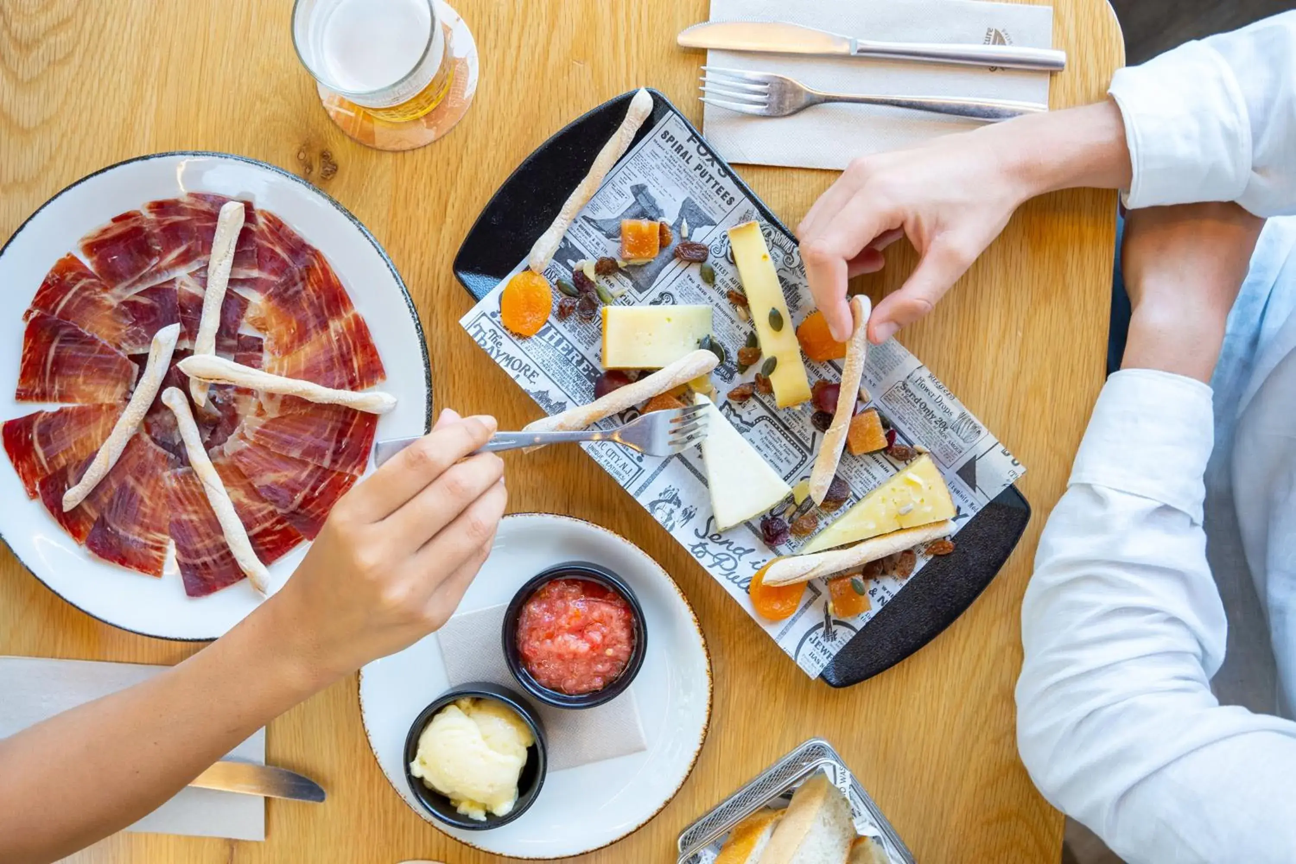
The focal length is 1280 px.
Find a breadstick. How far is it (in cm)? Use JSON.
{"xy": [283, 385], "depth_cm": 71.4}
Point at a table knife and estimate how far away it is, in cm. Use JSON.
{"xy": [861, 48], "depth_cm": 71.7}
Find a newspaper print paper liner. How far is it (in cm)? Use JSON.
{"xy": [767, 428], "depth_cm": 74.4}
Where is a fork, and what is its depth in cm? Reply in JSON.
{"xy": [802, 97], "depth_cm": 72.2}
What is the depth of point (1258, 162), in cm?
68.8
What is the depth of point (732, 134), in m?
0.73
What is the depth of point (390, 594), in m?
0.59
